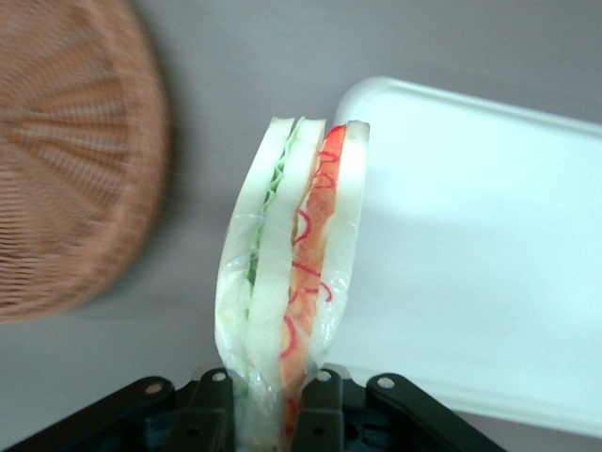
### Is the distance from the camera to point (212,197) smaller than the distance from the camera to the sandwich? Return a boolean.
false

### Find the distance between point (277,246) and point (467,185). (Unit: inches) Roughly is fine. Digits only.
9

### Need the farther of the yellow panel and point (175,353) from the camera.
no yellow panel in view

